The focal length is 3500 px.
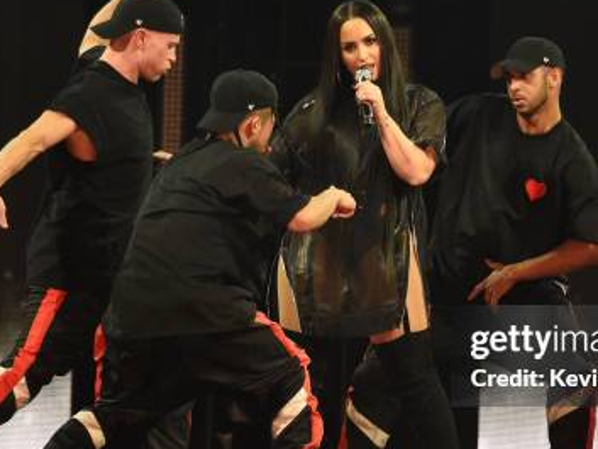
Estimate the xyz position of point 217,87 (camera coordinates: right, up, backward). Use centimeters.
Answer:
(-36, 61, -1563)

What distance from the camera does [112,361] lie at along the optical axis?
15318mm

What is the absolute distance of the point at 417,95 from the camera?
15637 mm

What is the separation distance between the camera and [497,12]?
51.8ft

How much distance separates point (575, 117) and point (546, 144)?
18 centimetres

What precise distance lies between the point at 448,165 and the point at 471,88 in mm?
360

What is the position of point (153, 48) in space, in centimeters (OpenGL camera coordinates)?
(-65, 78, -1561)

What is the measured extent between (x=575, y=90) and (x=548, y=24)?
32 cm

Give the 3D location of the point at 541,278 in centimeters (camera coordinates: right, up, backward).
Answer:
(109, -24, -1570)

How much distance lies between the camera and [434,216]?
15727 mm

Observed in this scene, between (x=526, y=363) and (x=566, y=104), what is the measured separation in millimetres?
1178

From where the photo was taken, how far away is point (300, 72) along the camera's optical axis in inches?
621

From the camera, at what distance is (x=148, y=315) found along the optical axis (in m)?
15.3

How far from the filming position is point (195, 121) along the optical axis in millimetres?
15731

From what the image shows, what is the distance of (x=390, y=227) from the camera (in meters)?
15.6

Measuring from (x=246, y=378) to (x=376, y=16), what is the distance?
1795 mm

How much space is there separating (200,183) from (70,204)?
25.5 inches

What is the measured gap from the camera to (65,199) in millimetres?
15583
